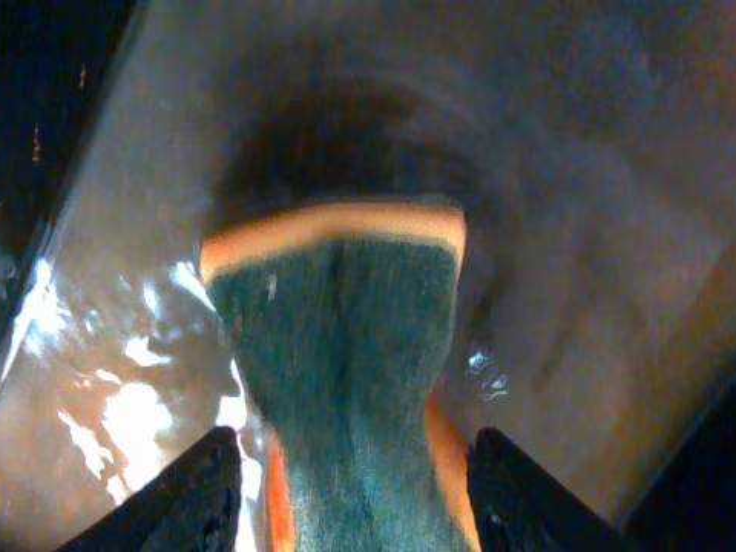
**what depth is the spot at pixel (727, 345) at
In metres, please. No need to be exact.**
0.13 m or so.

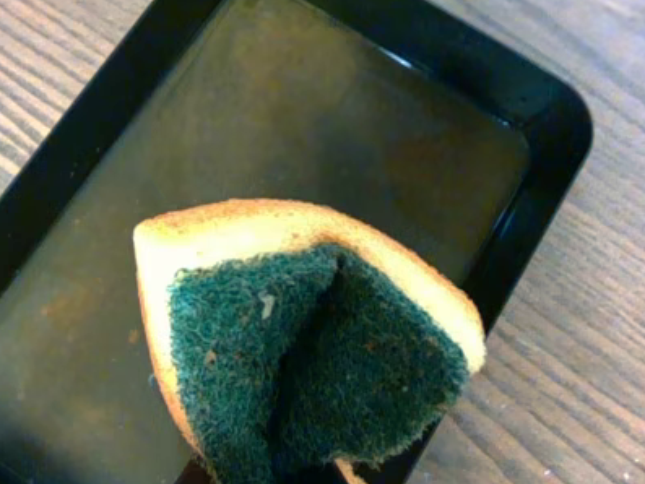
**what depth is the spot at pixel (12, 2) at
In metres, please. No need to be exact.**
0.25 m or so.

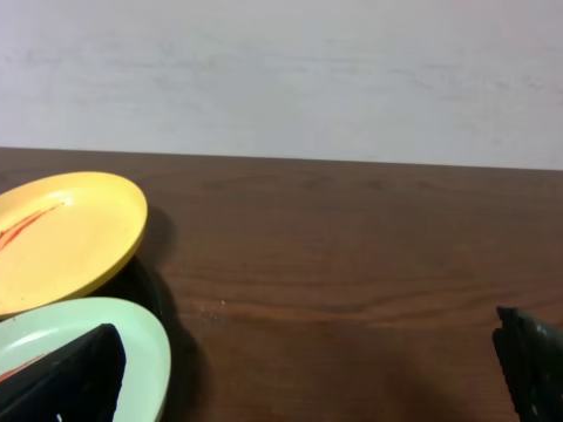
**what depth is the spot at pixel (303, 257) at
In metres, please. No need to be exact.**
0.39 m or so.

